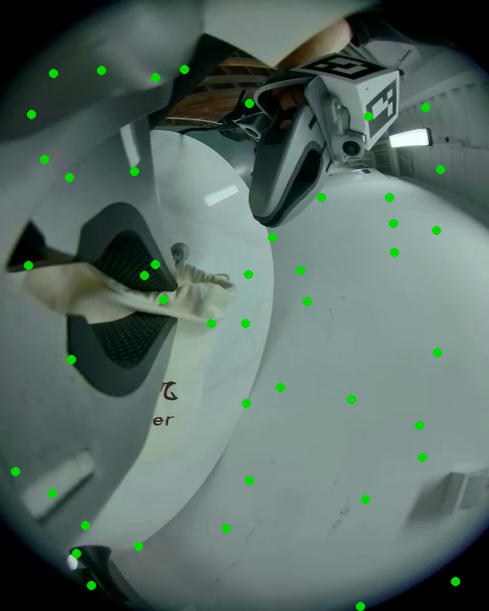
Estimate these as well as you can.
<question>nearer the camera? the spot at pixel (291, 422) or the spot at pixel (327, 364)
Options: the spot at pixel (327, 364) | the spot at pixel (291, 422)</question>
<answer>the spot at pixel (291, 422)</answer>
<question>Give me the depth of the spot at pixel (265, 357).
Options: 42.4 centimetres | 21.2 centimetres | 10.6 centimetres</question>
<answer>42.4 centimetres</answer>
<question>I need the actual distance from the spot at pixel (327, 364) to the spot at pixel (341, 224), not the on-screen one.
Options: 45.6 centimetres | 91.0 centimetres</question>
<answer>91.0 centimetres</answer>
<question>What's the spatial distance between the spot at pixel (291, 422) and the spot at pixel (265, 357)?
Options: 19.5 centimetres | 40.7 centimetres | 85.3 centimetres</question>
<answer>19.5 centimetres</answer>
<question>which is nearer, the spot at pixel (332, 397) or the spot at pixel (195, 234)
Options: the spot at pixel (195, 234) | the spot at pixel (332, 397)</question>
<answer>the spot at pixel (195, 234)</answer>
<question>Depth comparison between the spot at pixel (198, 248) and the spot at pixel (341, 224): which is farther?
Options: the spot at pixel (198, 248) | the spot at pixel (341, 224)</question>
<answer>the spot at pixel (341, 224)</answer>
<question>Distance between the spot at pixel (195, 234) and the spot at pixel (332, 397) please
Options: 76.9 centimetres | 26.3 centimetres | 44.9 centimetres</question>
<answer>44.9 centimetres</answer>
